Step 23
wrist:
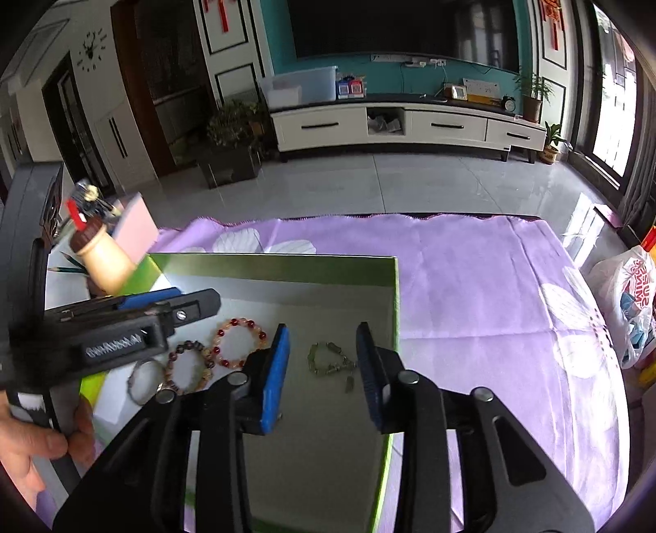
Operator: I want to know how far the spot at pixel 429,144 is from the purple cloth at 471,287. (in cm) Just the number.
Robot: 158
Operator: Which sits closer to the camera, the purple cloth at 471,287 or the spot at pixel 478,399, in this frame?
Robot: spot at pixel 478,399
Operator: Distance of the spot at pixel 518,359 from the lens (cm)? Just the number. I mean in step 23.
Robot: 18
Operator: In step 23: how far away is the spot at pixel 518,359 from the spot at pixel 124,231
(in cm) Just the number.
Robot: 55
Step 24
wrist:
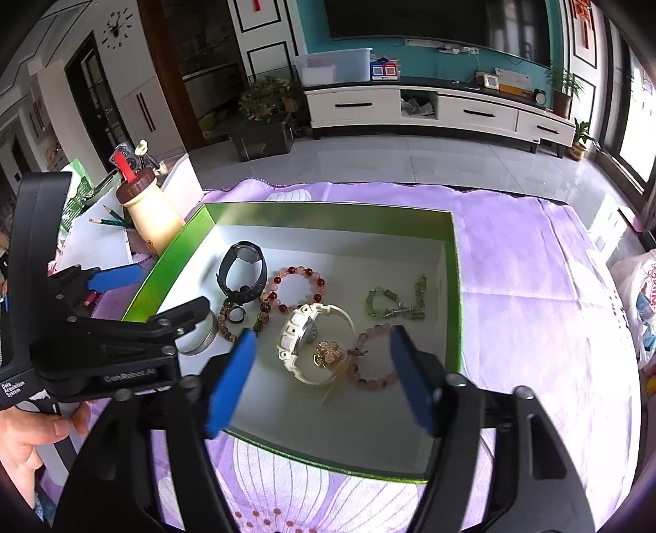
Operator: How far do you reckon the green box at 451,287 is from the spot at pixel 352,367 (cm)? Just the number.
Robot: 10
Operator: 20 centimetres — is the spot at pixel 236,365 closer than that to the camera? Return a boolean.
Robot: true
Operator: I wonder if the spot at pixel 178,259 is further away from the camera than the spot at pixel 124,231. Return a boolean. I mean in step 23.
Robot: false
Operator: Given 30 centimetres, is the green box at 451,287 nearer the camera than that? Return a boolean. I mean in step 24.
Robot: true
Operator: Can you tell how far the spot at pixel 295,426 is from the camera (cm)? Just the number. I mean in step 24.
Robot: 17
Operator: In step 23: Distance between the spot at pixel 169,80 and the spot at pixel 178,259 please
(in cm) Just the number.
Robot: 398
